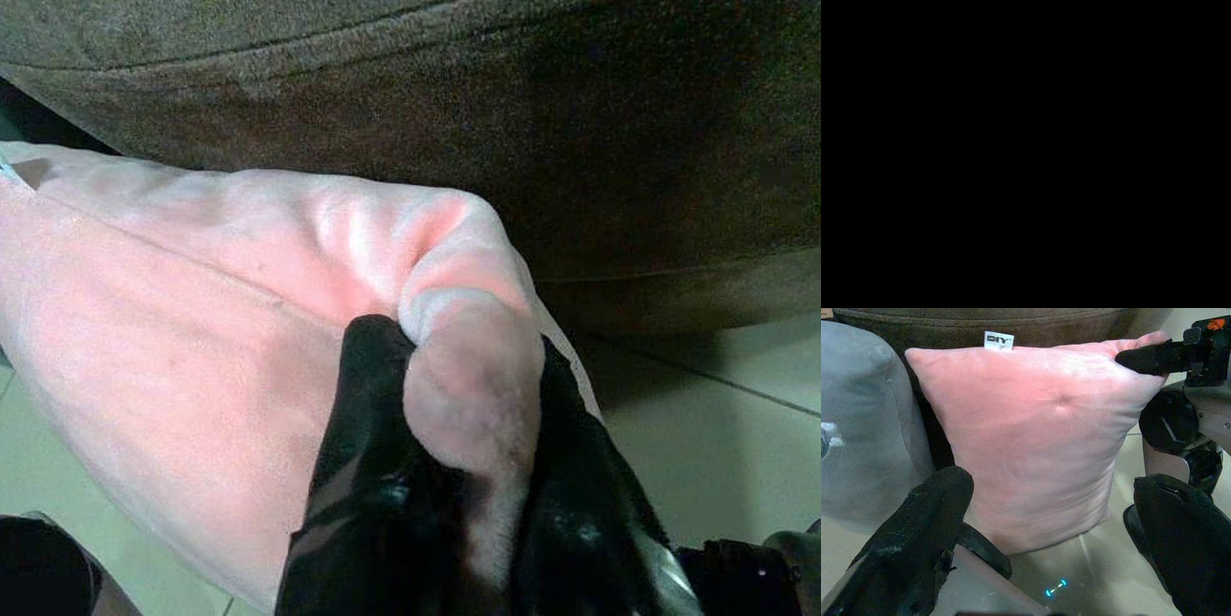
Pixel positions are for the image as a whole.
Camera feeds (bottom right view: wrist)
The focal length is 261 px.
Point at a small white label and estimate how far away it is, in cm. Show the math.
Pixel: (997, 340)
Edge pixels: (984, 339), (1012, 343)
Size in pixels = sqrt((1012 - 984)**2 + (343 - 339)**2) = 28 px
True size ~ 3.1 cm
Depth = focal length * true size / size in pixels = 261 * 3.1 / 28 = 28.9 cm
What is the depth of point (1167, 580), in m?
0.08
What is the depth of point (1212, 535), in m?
0.07
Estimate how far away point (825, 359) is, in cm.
18.7
